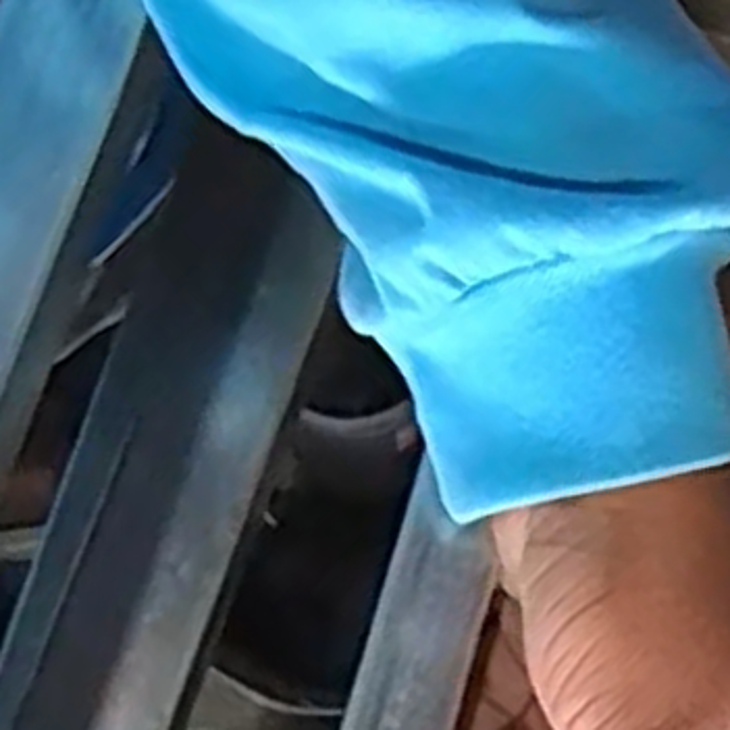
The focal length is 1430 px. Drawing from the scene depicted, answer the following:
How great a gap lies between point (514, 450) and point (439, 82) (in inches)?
3.30

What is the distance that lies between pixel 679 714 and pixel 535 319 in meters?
0.09

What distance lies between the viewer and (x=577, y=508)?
30.8cm

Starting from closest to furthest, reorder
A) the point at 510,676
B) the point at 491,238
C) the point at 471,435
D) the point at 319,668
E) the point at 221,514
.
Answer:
the point at 491,238 < the point at 471,435 < the point at 510,676 < the point at 221,514 < the point at 319,668

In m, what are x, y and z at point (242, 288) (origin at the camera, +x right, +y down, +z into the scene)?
(-0.045, -0.028, 0.532)

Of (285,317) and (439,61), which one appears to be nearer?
(439,61)

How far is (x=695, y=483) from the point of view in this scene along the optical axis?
0.31m

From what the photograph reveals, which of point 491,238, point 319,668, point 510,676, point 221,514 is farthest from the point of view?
point 319,668

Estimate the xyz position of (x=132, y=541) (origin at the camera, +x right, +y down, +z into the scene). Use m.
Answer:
(-0.081, 0.062, 0.514)

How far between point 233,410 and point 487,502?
20.1 centimetres

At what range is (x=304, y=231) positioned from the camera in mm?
520

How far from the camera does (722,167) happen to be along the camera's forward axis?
30.8cm

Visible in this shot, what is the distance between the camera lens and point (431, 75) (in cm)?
31.6

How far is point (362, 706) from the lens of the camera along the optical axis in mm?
348

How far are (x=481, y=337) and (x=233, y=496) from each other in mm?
202

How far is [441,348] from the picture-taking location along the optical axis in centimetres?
33.1

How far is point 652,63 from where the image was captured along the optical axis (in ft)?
1.02

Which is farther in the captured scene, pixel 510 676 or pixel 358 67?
pixel 510 676

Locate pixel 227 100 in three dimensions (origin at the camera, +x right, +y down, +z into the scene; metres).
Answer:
(-0.033, -0.064, 0.350)

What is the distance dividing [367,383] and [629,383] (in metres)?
0.76

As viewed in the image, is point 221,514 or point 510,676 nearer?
point 510,676

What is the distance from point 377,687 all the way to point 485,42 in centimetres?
15.4

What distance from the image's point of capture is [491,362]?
12.73 inches
